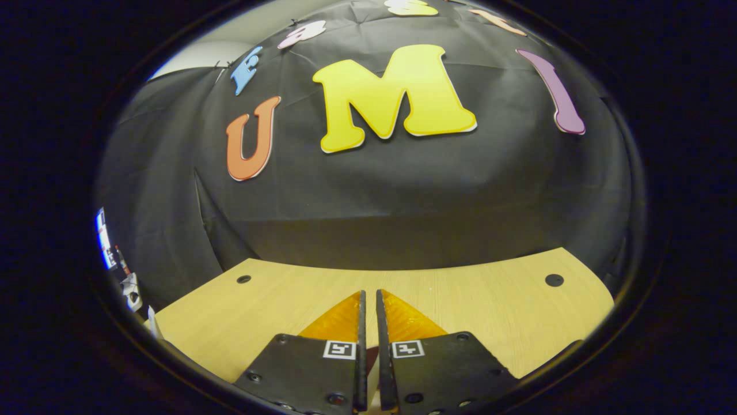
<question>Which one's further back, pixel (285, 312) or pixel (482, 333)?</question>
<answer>pixel (285, 312)</answer>
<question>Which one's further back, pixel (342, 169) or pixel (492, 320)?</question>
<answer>pixel (342, 169)</answer>
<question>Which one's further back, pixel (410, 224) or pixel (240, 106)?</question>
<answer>pixel (240, 106)</answer>
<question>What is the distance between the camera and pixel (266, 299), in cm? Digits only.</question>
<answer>34.2</answer>
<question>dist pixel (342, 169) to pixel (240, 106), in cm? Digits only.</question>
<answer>57.5</answer>
